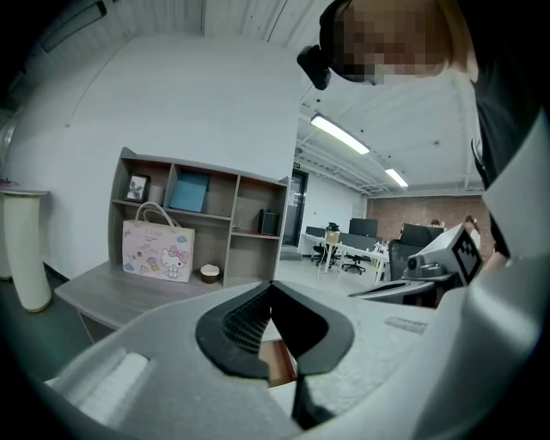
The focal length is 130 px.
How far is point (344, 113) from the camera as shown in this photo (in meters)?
1.544

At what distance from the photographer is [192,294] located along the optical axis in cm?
45.0

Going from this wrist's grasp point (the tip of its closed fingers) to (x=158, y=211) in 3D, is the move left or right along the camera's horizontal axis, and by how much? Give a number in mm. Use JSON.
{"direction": "left", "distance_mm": 534}

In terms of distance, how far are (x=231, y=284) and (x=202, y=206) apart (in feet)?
1.430

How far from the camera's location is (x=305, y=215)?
3.798 meters

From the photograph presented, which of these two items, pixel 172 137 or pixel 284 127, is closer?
pixel 172 137

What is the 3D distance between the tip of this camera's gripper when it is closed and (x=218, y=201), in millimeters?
649

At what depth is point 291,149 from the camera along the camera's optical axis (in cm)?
80.3

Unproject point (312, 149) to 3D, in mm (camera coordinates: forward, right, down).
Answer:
(2572, 870, -1505)

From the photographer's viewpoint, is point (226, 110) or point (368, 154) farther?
point (368, 154)

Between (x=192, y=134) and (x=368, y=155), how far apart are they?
3050mm

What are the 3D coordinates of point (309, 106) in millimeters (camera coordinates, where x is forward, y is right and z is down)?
(1604, 577, -1720)

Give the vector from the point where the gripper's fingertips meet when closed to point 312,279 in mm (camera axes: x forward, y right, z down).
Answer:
(2214, 767, 1153)

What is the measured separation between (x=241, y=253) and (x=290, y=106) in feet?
3.571

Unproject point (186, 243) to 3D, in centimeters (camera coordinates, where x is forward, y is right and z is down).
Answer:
(52.3, -39.4, 11.8)

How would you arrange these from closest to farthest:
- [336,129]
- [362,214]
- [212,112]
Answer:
[212,112] < [336,129] < [362,214]

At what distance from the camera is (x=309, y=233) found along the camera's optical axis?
3.489 meters

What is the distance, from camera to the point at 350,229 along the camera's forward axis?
96.40 inches

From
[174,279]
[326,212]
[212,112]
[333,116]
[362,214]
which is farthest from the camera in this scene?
[362,214]

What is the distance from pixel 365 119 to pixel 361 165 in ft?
5.397

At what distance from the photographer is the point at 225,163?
67.3cm

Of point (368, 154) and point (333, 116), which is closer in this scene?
point (333, 116)

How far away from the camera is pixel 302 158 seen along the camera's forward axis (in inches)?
129.80

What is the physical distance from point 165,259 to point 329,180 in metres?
4.498

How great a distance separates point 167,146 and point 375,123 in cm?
273.9

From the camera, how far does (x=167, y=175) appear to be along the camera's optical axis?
0.544m

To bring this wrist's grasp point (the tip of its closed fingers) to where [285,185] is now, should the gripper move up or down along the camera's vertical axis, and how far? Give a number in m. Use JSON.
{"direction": "up", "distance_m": 0.224}
